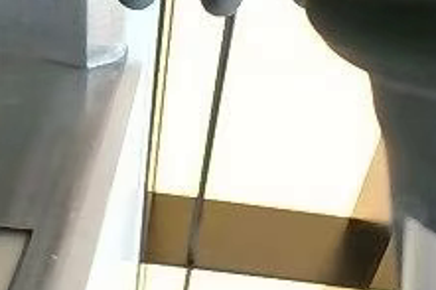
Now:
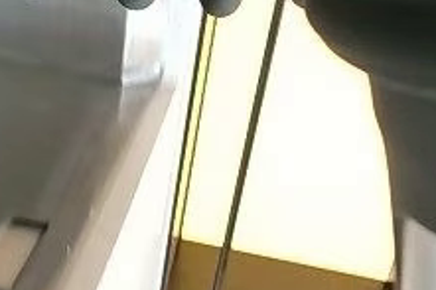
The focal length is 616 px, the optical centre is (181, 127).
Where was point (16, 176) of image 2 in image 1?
out of view
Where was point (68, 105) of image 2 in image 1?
[35, 96]
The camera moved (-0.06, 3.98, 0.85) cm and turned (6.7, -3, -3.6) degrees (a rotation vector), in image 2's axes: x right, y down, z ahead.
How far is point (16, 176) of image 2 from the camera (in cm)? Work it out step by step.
Same point in image 1: out of view, so can't triangulate
Depth ≈ 36.5 cm
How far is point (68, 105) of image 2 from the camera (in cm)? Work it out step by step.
Same point in image 1: (35, 96)
Lens distortion: small
Corrected for the turn = (35, 96) rotated by (-6.7, 3, 3.6) degrees = (69, 160)
Parallax in y = 160 − 105 = 55 px
Pixels from centre = 160 − 127 = 33 px
Depth = (focal length × move down − pixels from centre × move ahead) / parallax = (616 × 3.98 − 33 × 0.85) / 55 = (2451.68 − 28.05) / 55 = 2423.63 / 55 = 44.1 cm
